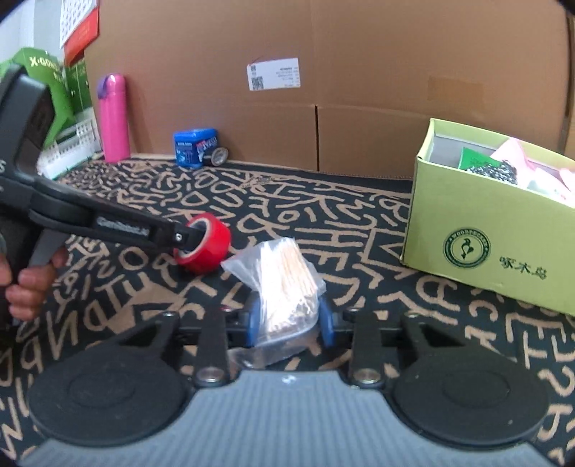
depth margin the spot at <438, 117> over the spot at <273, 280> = 12 centimeters.
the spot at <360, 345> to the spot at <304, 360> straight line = 7 centimeters.
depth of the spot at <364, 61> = 26 centimeters.
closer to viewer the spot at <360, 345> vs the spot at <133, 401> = The spot at <133, 401>.
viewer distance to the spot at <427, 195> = 16 centimeters.
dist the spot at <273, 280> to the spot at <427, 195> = 11 centimeters.
